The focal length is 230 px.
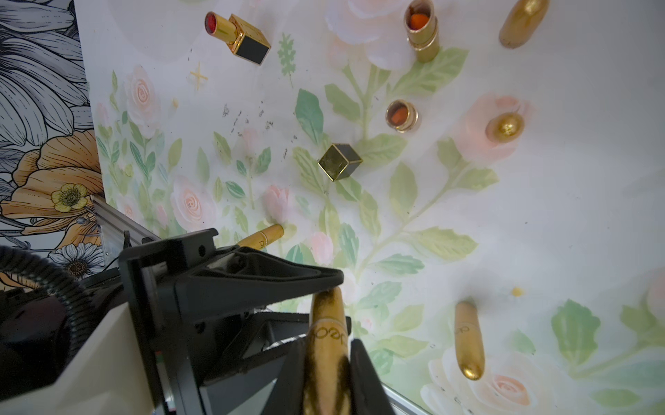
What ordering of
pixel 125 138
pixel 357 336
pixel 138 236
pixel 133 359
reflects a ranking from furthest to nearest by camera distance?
1. pixel 138 236
2. pixel 125 138
3. pixel 357 336
4. pixel 133 359

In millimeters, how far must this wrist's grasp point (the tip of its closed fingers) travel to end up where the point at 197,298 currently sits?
67

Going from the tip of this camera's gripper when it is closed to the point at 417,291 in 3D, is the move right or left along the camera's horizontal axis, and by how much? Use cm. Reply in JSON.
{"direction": "right", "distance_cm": 9.3}

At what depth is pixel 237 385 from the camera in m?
0.119

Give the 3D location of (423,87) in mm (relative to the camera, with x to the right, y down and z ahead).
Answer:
(81, -100, 193)

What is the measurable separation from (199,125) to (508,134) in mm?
349

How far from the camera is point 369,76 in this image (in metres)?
0.210

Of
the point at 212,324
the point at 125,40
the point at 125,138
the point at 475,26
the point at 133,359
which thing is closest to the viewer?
the point at 133,359

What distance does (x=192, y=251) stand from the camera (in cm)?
13.8

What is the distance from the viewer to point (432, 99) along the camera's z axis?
0.192 m

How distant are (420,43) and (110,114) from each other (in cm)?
52.9

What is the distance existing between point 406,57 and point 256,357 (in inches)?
9.10

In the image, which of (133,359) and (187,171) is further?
(187,171)

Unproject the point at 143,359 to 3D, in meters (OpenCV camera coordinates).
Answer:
(-0.092, 0.067, 0.116)

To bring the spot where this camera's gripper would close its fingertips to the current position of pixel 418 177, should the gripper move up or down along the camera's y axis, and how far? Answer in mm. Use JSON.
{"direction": "up", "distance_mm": 84}

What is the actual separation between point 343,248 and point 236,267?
0.138 meters

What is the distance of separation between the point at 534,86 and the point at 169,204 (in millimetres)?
488

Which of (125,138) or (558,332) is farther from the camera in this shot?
(125,138)

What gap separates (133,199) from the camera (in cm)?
45.7

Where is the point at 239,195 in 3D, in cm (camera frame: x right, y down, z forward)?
(-12.1, -2.8, 32.1)

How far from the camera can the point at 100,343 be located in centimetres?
9.1

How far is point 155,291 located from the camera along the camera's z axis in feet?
0.386

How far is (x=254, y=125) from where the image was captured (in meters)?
0.280

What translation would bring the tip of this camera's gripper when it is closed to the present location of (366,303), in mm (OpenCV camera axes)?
(46, 43, 174)

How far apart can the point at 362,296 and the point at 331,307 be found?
6.51 inches

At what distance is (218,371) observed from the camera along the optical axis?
0.121m

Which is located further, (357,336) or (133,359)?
(357,336)
